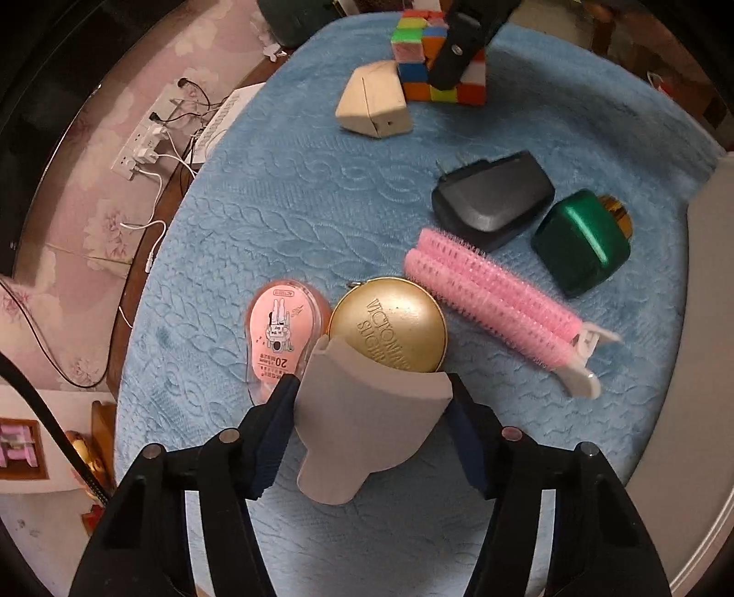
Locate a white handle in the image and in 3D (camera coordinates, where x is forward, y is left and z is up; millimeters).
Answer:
(375, 417), at (95, -2, -39)

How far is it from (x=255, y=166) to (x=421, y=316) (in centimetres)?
16.6

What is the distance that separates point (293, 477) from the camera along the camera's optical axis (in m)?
0.135

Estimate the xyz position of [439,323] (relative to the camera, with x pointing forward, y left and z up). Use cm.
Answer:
(11.7, -3.0, -0.7)

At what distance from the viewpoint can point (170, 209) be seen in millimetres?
665

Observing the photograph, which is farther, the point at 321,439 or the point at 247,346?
the point at 247,346

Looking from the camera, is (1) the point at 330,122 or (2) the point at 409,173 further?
(1) the point at 330,122

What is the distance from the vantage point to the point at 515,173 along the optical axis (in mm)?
108

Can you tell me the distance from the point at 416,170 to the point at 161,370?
233mm

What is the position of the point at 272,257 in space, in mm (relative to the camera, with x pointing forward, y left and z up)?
(161, 58, 30)

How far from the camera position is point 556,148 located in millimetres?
124

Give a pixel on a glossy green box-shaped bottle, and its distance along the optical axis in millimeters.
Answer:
(581,244), 85 millimeters

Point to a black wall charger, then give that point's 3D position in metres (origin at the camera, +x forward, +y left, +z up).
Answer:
[491,198], at (0.110, -0.055, 0.048)

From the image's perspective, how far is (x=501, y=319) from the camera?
0.104 metres

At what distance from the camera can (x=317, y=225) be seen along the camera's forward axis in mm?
156

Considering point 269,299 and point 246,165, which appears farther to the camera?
point 246,165

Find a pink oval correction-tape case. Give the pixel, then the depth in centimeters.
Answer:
(280, 331), 13.2 centimeters

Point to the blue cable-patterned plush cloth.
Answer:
[294,193]

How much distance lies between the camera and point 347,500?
0.363 feet

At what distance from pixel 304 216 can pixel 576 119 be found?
0.662 ft

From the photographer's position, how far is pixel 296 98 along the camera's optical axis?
186 millimetres

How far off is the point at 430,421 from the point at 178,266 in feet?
0.694
